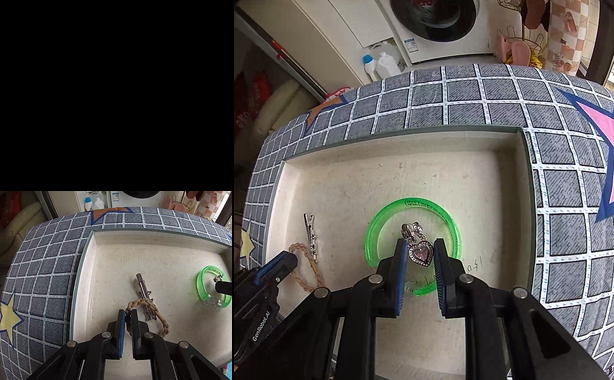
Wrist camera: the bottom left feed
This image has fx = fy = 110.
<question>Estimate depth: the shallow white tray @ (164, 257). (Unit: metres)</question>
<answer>0.166</answer>
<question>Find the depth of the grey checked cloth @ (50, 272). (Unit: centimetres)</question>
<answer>18.3</answer>
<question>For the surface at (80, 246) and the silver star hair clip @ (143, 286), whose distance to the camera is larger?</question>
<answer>surface at (80, 246)</answer>
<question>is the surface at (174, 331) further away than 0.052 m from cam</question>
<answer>yes</answer>
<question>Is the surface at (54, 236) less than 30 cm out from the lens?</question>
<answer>yes</answer>
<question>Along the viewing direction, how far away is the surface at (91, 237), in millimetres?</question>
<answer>159</answer>
